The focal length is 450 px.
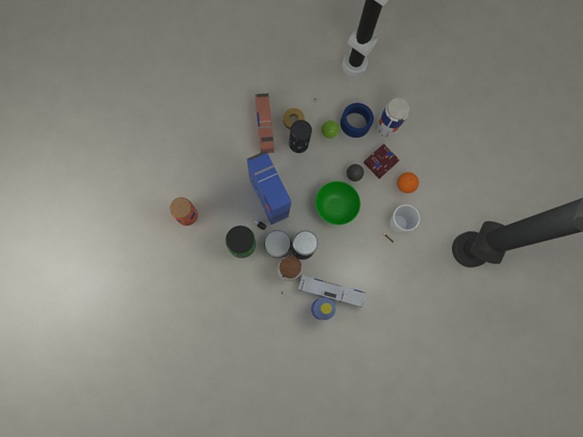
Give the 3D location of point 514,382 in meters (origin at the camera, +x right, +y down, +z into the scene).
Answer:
(0.675, 0.498, 1.354)

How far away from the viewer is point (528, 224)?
41.47 inches

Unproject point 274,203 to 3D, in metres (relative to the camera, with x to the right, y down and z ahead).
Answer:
(-0.047, -0.041, 1.230)

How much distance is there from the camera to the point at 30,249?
1367 mm

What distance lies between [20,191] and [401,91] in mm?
1289

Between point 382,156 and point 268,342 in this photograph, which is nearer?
point 268,342

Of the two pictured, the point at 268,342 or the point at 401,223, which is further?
the point at 401,223

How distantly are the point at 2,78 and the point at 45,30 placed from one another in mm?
216

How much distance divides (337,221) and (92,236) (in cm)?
76.6

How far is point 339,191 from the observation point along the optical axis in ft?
4.725

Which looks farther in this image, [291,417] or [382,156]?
[382,156]

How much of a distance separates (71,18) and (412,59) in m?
1.191

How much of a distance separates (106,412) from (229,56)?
118.8 cm

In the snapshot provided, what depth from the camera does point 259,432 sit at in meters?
1.289

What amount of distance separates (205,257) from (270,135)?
441 mm

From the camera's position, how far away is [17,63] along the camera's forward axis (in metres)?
1.495

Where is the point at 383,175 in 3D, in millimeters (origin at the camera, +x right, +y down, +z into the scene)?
(304, -143, 1471)

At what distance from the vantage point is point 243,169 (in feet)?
4.774

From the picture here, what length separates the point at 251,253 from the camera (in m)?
1.359

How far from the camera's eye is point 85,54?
1.514 m

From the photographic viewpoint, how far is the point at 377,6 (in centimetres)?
120.4
